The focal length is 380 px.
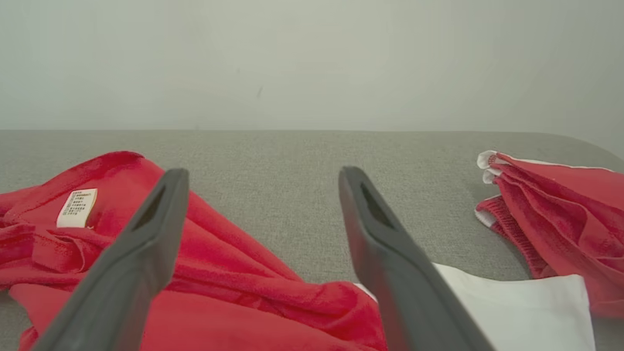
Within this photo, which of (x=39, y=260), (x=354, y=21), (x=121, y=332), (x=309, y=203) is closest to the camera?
(x=121, y=332)

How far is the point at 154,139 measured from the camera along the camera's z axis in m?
0.448

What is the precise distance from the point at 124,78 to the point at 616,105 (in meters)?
0.764

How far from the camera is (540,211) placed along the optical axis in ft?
0.877

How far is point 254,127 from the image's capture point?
2.071ft

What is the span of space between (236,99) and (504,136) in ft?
1.267

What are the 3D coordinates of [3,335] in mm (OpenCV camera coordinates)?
(-194, 102, 227)

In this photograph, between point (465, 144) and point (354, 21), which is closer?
point (465, 144)

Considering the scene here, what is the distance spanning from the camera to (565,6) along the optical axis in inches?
20.39

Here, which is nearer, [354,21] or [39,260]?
[39,260]

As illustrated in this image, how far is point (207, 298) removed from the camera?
213 millimetres

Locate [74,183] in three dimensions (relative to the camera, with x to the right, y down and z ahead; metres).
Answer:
(-0.201, 0.008, 0.305)

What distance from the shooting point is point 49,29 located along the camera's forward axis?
55.1cm

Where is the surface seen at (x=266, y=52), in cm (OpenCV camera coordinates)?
(-7.0, -18.8, 56.2)

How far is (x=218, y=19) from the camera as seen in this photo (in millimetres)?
538

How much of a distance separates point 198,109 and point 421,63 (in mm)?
360

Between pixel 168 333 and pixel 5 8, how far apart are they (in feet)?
2.128

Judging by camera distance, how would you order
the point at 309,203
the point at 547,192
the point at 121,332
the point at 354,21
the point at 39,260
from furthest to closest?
the point at 354,21 → the point at 309,203 → the point at 547,192 → the point at 39,260 → the point at 121,332

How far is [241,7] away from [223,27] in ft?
0.135

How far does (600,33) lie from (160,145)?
0.607 m

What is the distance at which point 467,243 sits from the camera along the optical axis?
0.997 feet

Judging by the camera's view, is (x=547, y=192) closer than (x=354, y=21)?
Yes

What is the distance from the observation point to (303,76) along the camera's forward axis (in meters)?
0.581
